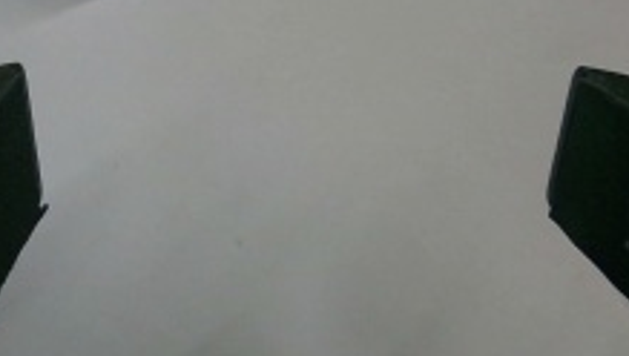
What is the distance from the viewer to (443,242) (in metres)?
0.161

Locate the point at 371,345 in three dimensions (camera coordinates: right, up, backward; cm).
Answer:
(1.2, -3.6, -13.9)

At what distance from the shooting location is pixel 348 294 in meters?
0.146

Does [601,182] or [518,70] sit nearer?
[601,182]

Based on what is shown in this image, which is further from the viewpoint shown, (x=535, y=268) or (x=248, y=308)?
(x=535, y=268)

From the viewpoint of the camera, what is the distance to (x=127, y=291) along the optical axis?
0.443ft

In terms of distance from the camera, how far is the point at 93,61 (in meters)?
0.181

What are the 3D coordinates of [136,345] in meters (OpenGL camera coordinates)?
(-0.037, -0.034, -0.128)

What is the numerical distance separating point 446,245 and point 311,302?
4.0 cm

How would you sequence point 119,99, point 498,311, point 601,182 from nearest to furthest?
point 601,182, point 498,311, point 119,99

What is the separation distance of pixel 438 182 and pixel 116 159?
87 mm

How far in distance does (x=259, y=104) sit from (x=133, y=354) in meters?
0.083

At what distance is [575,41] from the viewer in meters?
0.234

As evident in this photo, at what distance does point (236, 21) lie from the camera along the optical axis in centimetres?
20.7

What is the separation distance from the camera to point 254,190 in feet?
0.527

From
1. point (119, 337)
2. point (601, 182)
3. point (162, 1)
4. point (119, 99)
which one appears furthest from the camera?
point (162, 1)

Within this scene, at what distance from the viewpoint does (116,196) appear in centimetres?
15.1

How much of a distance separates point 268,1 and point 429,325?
0.128m

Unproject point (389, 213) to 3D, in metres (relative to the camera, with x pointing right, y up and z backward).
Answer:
(0.019, -0.009, -0.164)

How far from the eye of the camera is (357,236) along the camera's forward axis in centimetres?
15.7

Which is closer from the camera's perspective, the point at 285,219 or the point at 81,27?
the point at 285,219

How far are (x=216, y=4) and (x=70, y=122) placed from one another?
7.3cm

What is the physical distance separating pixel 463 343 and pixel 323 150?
0.201 ft
